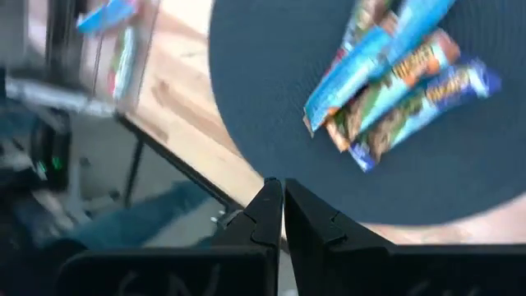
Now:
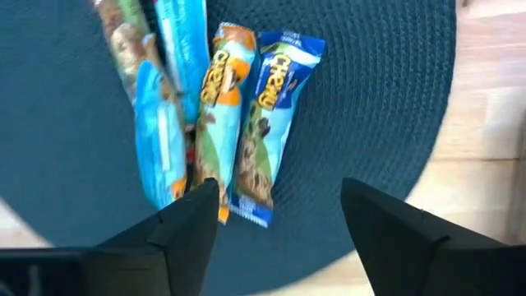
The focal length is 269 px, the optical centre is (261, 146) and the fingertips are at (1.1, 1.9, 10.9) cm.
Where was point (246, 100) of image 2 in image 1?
[416, 86]
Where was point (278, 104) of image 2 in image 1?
[437, 103]
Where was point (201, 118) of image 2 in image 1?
[382, 79]
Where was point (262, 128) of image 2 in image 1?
[414, 110]
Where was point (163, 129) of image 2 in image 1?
[359, 74]
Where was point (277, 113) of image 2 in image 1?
[432, 109]
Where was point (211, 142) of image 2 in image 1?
[375, 98]
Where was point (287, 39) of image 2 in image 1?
[476, 65]
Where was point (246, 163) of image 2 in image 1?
[386, 124]
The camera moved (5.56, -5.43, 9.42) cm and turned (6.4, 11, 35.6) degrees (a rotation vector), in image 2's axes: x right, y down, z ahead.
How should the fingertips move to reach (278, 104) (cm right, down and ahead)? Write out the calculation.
Same point in image 1: (437, 103)
Lens distortion: small
Corrected for the turn = (437, 103) rotated by (-6.4, -11, -35.6) degrees = (329, 65)
Disparity in x = 329 − 278 = 51 px
Pixels from centre = 329 − 261 = 68 px
Depth = (focal length × move right − pixels from centre × move ahead) ÷ disparity = (269 × 5.56 − 68 × 9.42) ÷ 51 = (1495.64 − 640.56) ÷ 51 = 855.08 ÷ 51 = 16.8 cm
Right of the camera = (x − centre x) × depth ÷ focal length = (278 − 261) × 16.8 ÷ 269 = 1.1 cm
Down from the camera = (y − centre y) × depth ÷ focal length = (104 − 146) × 16.8 ÷ 269 = -2.6 cm
Offset = (right, down, depth) − fingertips = (1.1, -2.6, 16.8) − (1.1, 1.9, 10.9) = (0.0, -4.5, 5.9) cm
Between the fingers? no
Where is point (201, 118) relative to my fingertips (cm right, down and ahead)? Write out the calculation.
Same point in image 1: (382, 79)
Lens distortion: small
Corrected for the turn = (382, 79) rotated by (-6.4, -11, -35.6) degrees = (278, 73)
Disparity in x = 278 − 201 = 77 px
Pixels from centre = 278 − 261 = 17 px
Depth = (focal length × move right − pixels from centre × move ahead) ÷ disparity = (269 × 5.56 − 17 × 9.42) ÷ 77 = (1495.64 − 160.14) ÷ 77 = 1335.5 ÷ 77 = 17.3 cm
Right of the camera = (x − centre x) × depth ÷ focal length = (201 − 261) × 17.3 ÷ 269 = -3.9 cm
Down from the camera = (y − centre y) × depth ÷ focal length = (118 − 146) × 17.3 ÷ 269 = -1.8 cm
Offset = (right, down, depth) − fingertips = (-3.9, -1.8, 17.3) − (1.1, 1.9, 10.9) = (-5.0, -3.7, 6.4) cm
Between the fingers? no
